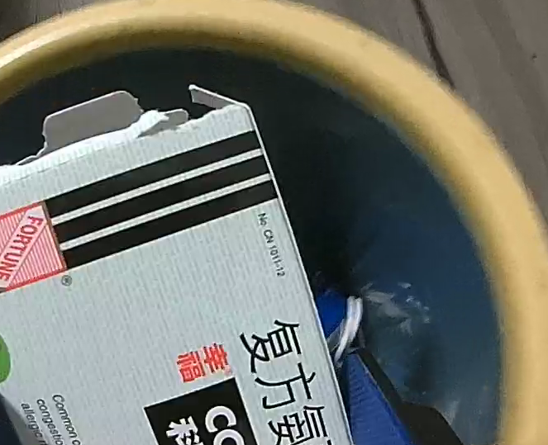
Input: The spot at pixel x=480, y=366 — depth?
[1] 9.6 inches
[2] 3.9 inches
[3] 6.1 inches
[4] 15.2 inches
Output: [3]
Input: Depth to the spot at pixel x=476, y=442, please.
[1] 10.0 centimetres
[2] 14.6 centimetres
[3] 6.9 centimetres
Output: [2]
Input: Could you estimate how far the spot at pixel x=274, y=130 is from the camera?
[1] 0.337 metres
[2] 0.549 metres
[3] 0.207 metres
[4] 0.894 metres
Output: [3]
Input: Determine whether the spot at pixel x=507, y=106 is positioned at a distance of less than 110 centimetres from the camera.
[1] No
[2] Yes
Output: [2]
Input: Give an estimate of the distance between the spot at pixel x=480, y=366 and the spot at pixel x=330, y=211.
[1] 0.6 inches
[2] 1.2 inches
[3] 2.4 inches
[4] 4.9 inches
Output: [4]
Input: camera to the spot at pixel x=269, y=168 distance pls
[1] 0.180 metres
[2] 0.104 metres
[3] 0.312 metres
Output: [2]
